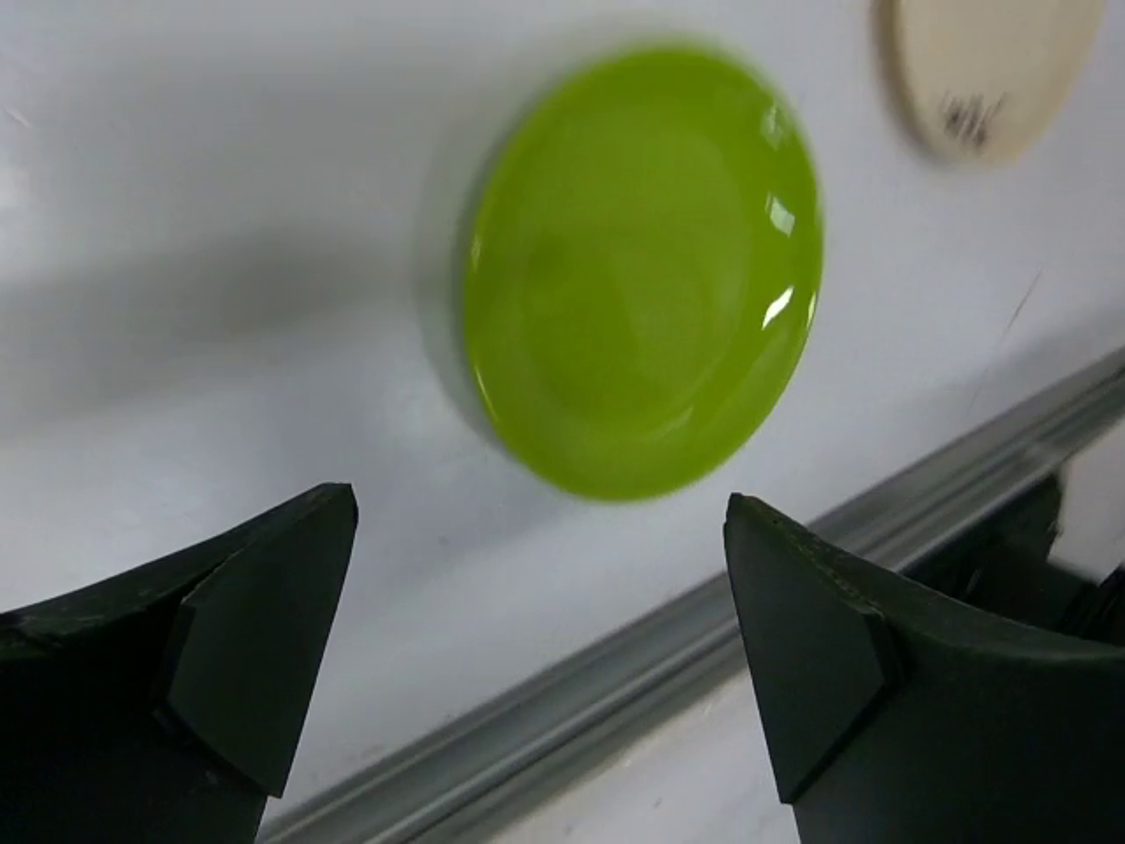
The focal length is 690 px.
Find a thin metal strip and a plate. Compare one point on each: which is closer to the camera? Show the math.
Thin metal strip: pixel (501, 748), depth ≈ 28.3 cm
Plate: pixel (642, 280), depth ≈ 24.1 cm
Compare the depths: 24.1 < 28.3
Answer: plate
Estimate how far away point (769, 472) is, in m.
0.318
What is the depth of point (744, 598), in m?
0.132
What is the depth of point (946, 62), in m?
0.297
